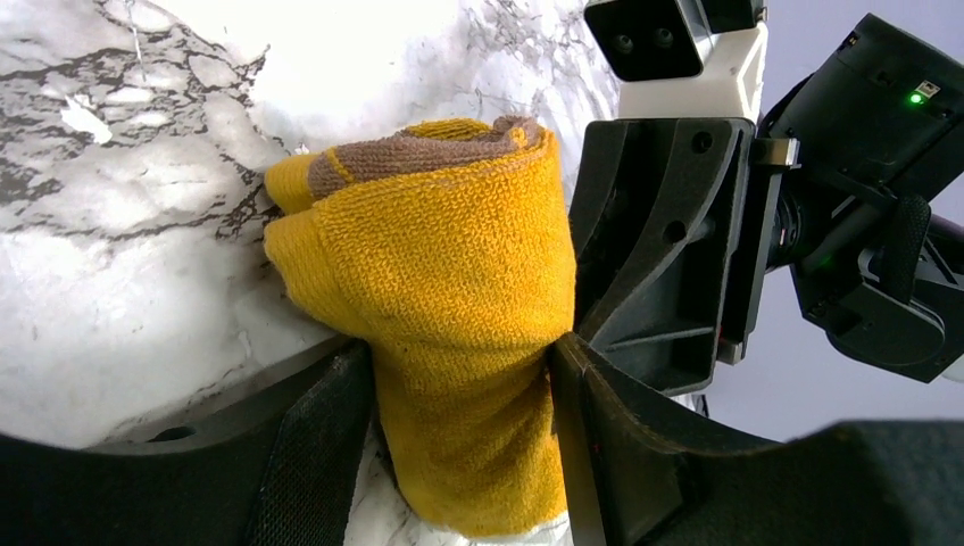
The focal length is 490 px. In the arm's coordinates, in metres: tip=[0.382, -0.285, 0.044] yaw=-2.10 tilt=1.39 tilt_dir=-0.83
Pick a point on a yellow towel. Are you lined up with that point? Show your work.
Yellow towel: at (420, 243)
Spot straight below the gripper: (381, 351)
Offset right in the image: about -0.044 m (as if seen from straight overhead; perspective puts the point's pixel right of the landing spot)
Offset up in the image: about 0.011 m
Image right, in the arm's axes = (cos(yaw), sin(yaw)) = (cos(-2.10), sin(-2.10)) = (-0.505, -0.863)
Image up, in the arm's axes = (-sin(yaw), cos(yaw)) = (0.863, -0.505)
Move = offset right * image right + offset up * image up = -0.044 * (-0.505, -0.863) + 0.011 * (0.863, -0.505) = (0.032, 0.032) m
New position = tip + move = (0.382, -0.285) + (0.032, 0.032) = (0.414, -0.253) m
Distance to move = sqrt(0.032^2 + 0.032^2) = 0.045 m
Lined up (within 0.02 m)? 0.045 >= 0.02, so no
